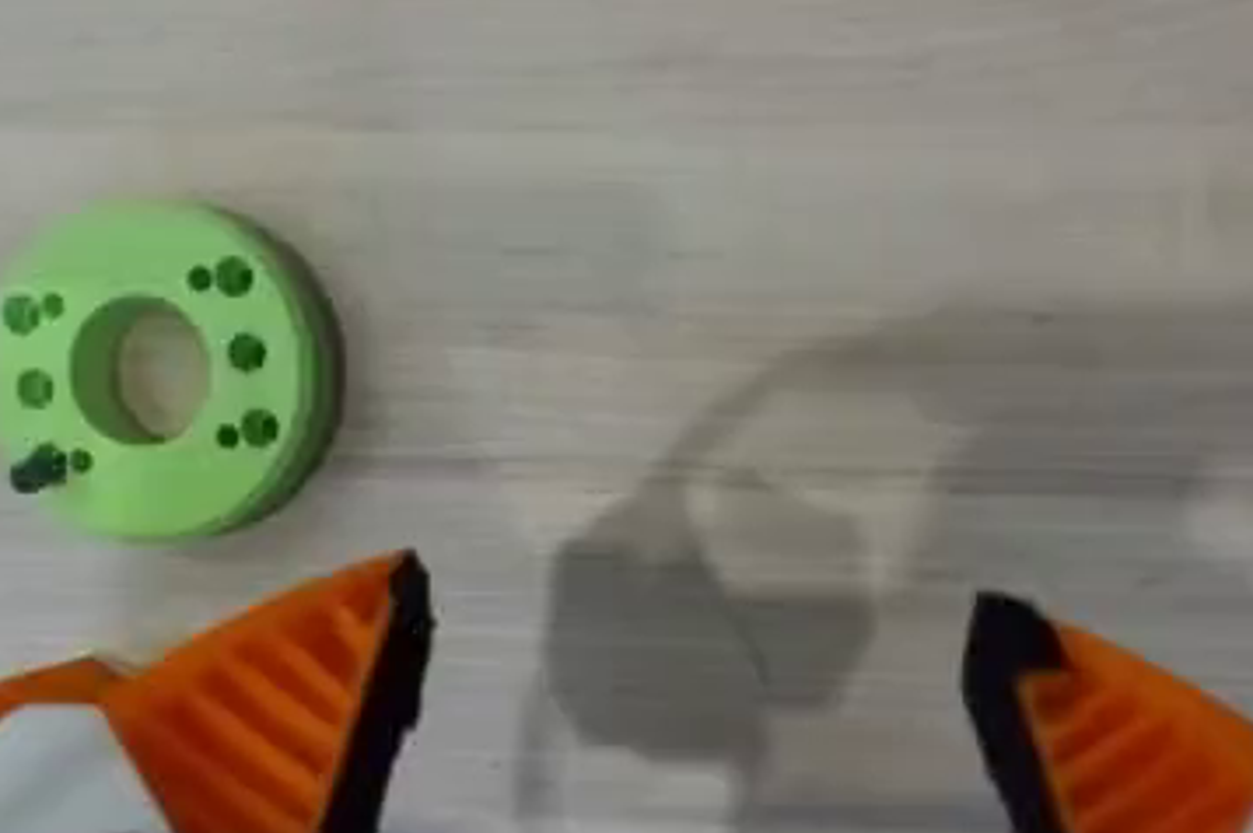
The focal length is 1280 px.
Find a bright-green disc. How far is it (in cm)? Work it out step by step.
Position in the image: (145, 253)
Edges: (161, 204), (161, 537)
Size in pixels = 537 − 204 = 333 px
Physical size ≈ 8.4 cm
Distance = focal length × physical size ÷ size in pixels = 1280 × 8.4 ÷ 333 = 32.3 cm
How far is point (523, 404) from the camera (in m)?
0.334
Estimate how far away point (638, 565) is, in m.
0.334
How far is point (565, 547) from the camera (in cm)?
33.6
